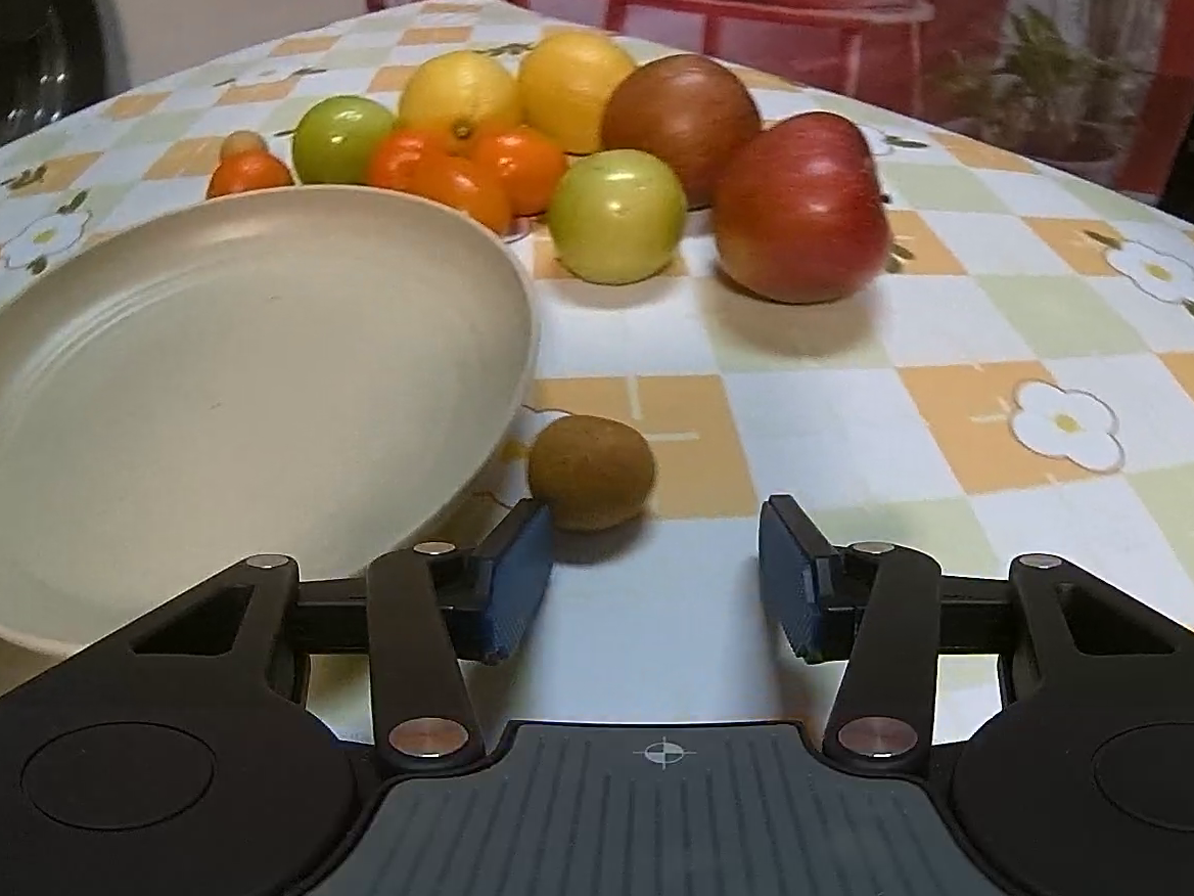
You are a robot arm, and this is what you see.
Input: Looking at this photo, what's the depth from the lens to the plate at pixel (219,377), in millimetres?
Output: 211 millimetres.
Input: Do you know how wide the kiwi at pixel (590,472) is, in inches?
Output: 1.1 inches.
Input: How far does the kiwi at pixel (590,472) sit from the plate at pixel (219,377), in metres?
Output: 0.133 metres.
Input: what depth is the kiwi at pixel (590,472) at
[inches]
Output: 6.4 inches.
